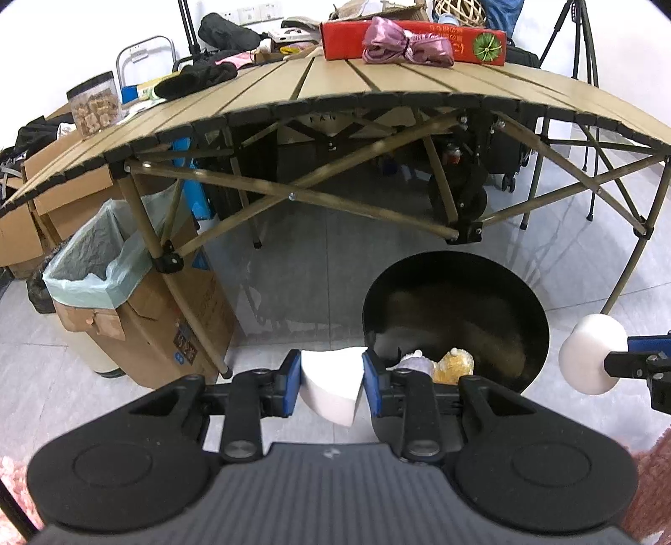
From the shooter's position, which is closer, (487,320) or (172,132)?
(172,132)

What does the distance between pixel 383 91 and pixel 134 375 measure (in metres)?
0.675

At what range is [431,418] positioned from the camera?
0.071 m

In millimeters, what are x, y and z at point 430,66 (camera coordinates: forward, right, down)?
(321, 124, -276)

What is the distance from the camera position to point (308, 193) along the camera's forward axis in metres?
0.323

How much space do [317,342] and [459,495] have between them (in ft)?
2.034

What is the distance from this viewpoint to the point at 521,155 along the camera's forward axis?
914 millimetres

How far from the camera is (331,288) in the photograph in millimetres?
763

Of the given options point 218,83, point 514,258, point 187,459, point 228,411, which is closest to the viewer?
point 187,459

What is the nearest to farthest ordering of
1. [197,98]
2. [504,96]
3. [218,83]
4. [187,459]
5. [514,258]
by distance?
[187,459] < [504,96] < [197,98] < [218,83] < [514,258]

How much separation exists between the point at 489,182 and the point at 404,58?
894 millimetres

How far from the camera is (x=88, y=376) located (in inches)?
24.18

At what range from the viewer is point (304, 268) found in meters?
0.824

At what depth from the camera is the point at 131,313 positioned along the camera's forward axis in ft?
1.199

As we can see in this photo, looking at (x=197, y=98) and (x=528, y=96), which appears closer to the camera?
(x=528, y=96)

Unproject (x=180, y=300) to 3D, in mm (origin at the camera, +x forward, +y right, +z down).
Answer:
(441, -236, 30)

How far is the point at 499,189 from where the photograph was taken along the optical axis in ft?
3.419

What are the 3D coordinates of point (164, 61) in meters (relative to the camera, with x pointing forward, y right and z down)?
(0.936, -0.717, -0.931)

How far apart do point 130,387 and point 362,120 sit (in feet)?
2.713

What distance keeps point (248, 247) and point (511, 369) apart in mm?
772

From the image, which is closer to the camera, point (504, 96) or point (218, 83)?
point (504, 96)

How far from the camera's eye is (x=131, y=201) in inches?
12.56

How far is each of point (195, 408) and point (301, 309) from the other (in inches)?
25.53
